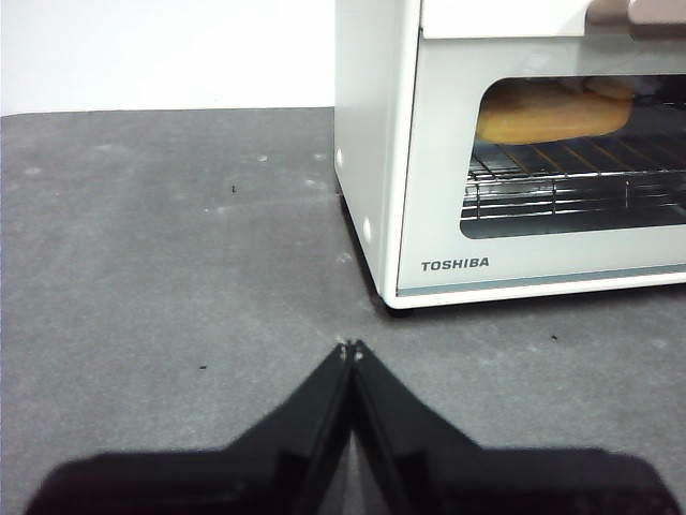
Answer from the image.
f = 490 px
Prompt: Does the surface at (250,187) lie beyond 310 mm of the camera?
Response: yes

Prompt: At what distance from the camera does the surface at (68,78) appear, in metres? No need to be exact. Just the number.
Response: 0.65

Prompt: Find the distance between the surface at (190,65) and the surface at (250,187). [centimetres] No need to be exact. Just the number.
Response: 29

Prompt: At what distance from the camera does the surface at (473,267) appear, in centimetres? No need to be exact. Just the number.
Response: 28

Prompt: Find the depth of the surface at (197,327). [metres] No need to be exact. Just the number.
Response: 0.31

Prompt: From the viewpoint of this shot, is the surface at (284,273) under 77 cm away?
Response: yes

